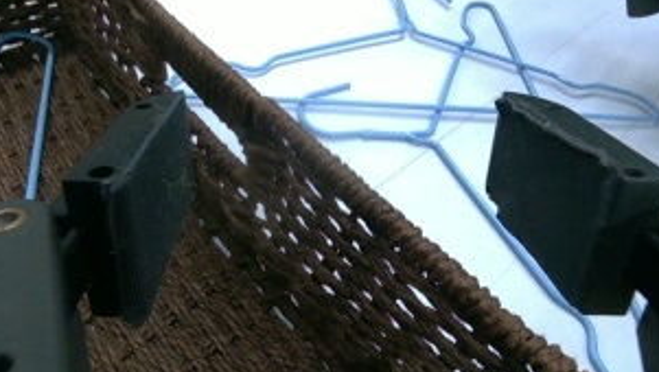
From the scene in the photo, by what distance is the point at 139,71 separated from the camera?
262 millimetres

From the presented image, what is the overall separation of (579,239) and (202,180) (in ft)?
0.67

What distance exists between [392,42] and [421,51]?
2.6cm

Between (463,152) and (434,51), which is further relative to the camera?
(434,51)

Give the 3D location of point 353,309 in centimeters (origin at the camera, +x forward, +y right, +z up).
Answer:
(19.3, 0.9, -4.9)

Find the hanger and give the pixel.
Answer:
(38, 123)

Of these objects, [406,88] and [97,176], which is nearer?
[97,176]

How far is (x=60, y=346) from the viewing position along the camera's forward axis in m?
0.05

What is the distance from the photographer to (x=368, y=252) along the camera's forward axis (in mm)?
174

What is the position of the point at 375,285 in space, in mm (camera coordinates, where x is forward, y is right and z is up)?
(176, 17, -36)

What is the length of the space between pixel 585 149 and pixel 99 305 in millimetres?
90

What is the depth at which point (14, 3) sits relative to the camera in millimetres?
311

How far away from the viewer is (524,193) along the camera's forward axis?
10.2cm

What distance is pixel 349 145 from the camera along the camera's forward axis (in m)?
0.34

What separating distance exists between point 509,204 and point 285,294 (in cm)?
16.2

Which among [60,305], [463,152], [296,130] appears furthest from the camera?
[463,152]

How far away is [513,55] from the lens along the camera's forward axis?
1.431ft

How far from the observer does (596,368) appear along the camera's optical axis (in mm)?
263
